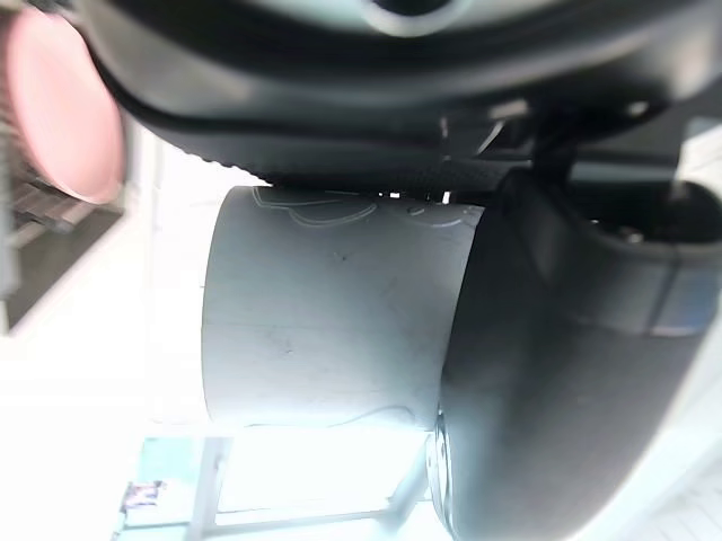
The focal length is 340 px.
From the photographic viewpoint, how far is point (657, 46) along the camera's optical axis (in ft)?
0.13

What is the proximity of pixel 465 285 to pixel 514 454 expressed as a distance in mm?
32

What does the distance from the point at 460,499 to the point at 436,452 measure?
0.46 inches

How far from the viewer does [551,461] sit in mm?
57

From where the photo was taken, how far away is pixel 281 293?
2.99 inches

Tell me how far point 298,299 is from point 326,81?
0.04 m

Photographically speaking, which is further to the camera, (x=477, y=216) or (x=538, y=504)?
(x=477, y=216)

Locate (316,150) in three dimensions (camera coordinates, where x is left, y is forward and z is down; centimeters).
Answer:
(1.1, 6.4, -2.6)

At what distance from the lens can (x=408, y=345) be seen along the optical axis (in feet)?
0.25

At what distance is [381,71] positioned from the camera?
4.7 centimetres

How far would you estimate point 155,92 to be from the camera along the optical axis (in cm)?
5.4

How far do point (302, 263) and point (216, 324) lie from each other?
23mm

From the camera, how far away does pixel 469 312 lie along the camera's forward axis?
67mm

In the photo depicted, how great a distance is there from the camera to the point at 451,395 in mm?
73

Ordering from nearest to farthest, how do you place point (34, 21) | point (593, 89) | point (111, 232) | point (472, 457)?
point (593, 89)
point (472, 457)
point (34, 21)
point (111, 232)

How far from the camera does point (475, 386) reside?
65 millimetres

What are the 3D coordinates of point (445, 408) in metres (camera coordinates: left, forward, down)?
(-0.016, 0.076, 0.027)

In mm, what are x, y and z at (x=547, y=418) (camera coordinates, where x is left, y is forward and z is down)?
(-28, 54, 21)

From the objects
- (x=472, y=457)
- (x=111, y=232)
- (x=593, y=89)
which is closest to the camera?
(x=593, y=89)

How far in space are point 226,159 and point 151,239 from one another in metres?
0.79

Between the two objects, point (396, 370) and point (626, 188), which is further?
point (396, 370)

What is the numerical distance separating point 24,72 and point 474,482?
21.57 inches

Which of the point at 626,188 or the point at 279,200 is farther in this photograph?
the point at 279,200
